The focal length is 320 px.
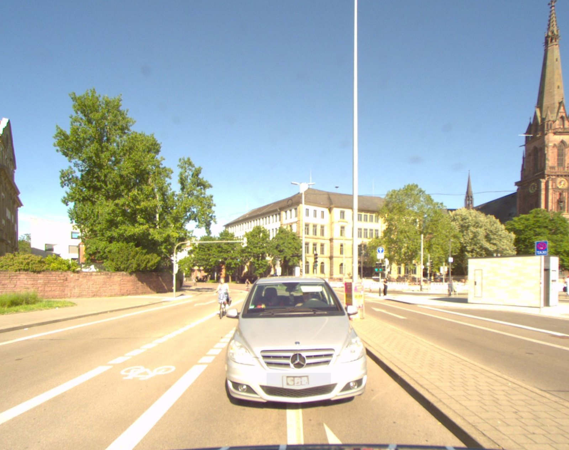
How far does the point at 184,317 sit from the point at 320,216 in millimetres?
68058

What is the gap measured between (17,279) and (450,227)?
211 ft

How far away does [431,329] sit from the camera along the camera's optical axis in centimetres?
1003

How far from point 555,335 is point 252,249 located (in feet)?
229

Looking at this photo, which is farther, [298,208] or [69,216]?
[298,208]

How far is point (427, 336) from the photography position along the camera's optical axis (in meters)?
8.64

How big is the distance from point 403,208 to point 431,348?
6320cm

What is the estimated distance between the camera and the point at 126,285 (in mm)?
30217

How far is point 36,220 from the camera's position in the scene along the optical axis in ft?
246

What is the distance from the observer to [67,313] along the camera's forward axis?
15528 millimetres

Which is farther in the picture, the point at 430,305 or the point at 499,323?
the point at 430,305

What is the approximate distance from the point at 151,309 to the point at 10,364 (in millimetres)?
12440

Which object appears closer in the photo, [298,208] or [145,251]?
[145,251]

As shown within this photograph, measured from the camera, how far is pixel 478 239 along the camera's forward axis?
65.0 meters

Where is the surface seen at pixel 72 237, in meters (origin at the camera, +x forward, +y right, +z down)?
(78.46, -50.85, 3.41)

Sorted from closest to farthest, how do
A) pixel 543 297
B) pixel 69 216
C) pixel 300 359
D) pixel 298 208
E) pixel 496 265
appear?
1. pixel 300 359
2. pixel 543 297
3. pixel 496 265
4. pixel 69 216
5. pixel 298 208

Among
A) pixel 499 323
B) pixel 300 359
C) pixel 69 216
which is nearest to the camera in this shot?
pixel 300 359

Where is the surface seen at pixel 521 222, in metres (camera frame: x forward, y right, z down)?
(81.25, 58.31, -0.34)

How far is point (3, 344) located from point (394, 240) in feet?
228

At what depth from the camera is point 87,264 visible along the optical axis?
183ft

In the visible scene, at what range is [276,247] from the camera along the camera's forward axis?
227 ft

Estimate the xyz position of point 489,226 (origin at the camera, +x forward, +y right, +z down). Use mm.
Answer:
(64843, 40504, 490)

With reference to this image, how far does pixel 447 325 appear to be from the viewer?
11211 millimetres
